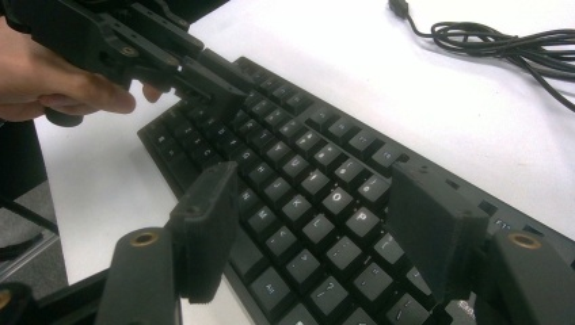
What's the depth to the surface at 377,102 (millimeters)? 236 millimeters
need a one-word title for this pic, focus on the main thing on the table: Keyboard
For this image, determine the depth of the letter keys at 299,168. Measure in millimeters. 187 millimeters
Based on this photo, what's the distance between the surface at 482,298 and the letter keys at 299,168 (millimeters)? 129 millimeters
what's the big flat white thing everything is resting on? a tabletop
From the surface at 441,84, how far is the surface at 250,262 (millimeters)? 194 millimeters
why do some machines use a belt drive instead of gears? Belts run quieter, need no lubrication and can span longer distances between shafts.
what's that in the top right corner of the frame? a coiled black cable
